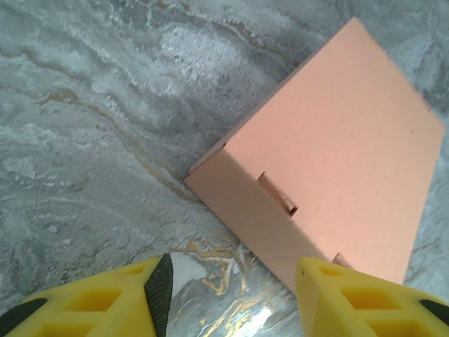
- remaining end effector advance to the box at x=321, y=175: 3.7 centimeters.
- shift to point the fingers at the box: 3.9 centimeters right and 1.8 centimeters up.
